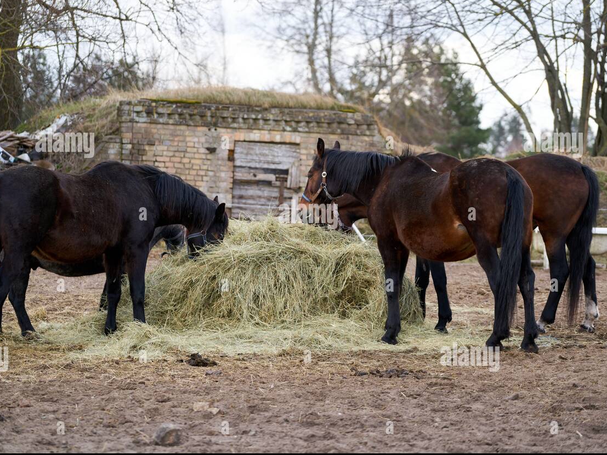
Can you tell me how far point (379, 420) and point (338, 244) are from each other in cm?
386

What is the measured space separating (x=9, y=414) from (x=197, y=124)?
40.1ft

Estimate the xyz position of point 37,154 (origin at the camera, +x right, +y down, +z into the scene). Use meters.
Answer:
(-6.28, -1.71, 15.02)

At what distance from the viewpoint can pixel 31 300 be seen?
8220 mm

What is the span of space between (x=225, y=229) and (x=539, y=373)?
3790 mm

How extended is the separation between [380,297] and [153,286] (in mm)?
2453

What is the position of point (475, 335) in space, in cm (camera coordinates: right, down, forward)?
(172, 108, 631)

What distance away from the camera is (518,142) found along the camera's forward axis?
63810mm

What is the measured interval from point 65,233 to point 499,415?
152 inches

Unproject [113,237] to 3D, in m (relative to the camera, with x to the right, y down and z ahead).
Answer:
(-1.78, 0.09, 5.93)

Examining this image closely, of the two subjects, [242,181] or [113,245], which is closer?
[113,245]

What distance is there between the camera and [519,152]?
62.2ft

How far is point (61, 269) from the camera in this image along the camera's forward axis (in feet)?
21.6

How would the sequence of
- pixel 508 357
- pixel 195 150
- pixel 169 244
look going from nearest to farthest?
1. pixel 508 357
2. pixel 169 244
3. pixel 195 150

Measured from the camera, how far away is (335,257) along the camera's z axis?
689 cm

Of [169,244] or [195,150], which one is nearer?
[169,244]

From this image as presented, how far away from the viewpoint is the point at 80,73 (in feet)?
73.0

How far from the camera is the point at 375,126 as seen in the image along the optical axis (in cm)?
1592

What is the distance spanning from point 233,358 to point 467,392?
200 cm

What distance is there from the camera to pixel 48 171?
218 inches

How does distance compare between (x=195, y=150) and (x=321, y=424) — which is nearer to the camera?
(x=321, y=424)

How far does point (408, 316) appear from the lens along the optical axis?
22.4 ft

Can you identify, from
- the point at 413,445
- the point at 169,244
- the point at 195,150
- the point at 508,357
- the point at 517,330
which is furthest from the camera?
the point at 195,150
